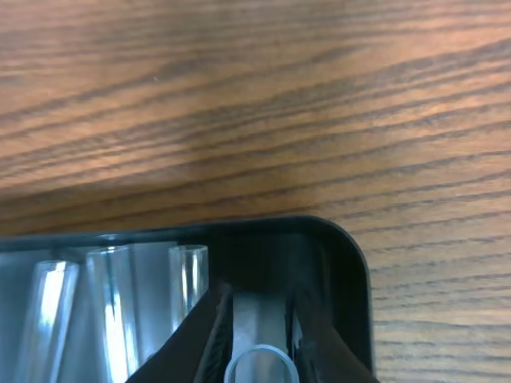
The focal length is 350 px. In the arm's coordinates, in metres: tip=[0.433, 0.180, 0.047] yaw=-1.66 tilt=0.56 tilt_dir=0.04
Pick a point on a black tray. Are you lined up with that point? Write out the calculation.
Black tray: at (267, 249)
Where the gripper would land: (270, 270)
Error right in the picture ≈ -0.001 m
Error up in the picture ≈ 0.009 m
Picture right, in the arm's axes = (cos(yaw), sin(yaw)) = (cos(-1.66), sin(-1.66)) = (-0.089, -0.996)
Picture up, in the arm's axes = (-sin(yaw), cos(yaw)) = (0.996, -0.089)
Move = error right × picture right + error up × picture up = -0.001 × (-0.089, -0.996) + 0.009 × (0.996, -0.089) = (0.009, 0.000) m
New position = tip + move = (0.433, 0.180) + (0.009, 0.000) = (0.442, 0.180) m
Distance to move = √(0.009² + 0.000²) = 0.009 m
Lined up (within 0.02 m)? 0.009 < 0.02, so yes
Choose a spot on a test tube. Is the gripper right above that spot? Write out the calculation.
Test tube: at (54, 276)
Where the gripper would land: (270, 270)
Error right in the picture ≈ -0.101 m
Error up in the picture ≈ -0.006 m
Picture right, in the arm's axes = (cos(yaw), sin(yaw)) = (cos(-1.66), sin(-1.66)) = (-0.089, -0.996)
Picture up, in the arm's axes = (-sin(yaw), cos(yaw)) = (0.996, -0.089)
Move = error right × picture right + error up × picture up = -0.101 × (-0.089, -0.996) + (-0.006) × (0.996, -0.089) = (0.003, 0.101) m
New position = tip + move = (0.433, 0.180) + (0.003, 0.101) = (0.436, 0.281) m
Distance to move = √(0.003² + 0.101²) = 0.101 m
Lined up (within 0.02 m)? 0.101 ≥ 0.02, so no
